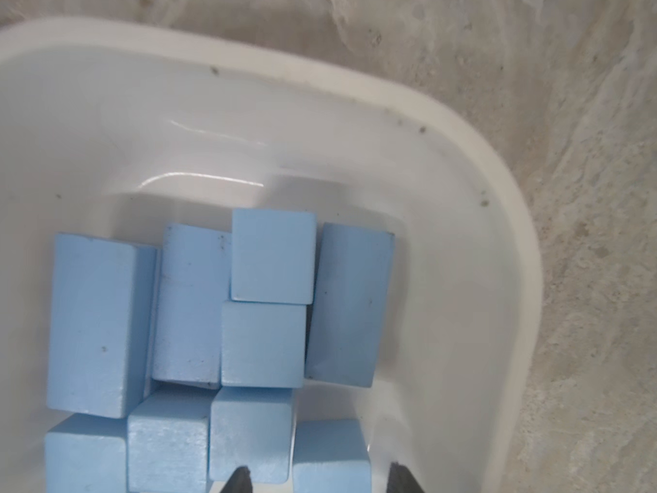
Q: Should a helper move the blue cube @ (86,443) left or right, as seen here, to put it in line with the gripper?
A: right
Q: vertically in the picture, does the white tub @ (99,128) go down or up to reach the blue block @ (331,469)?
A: down
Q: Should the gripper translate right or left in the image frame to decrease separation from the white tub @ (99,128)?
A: left
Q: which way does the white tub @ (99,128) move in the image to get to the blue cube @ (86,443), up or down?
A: down
